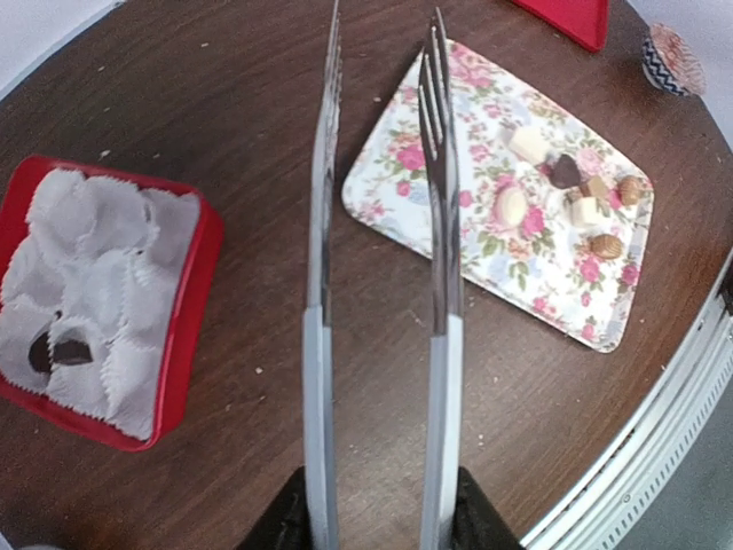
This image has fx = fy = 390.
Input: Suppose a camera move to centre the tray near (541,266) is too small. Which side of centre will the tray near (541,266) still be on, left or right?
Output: Right.
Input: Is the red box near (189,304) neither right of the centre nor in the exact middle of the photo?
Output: Yes.
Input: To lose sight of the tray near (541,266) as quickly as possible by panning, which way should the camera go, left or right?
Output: Left.
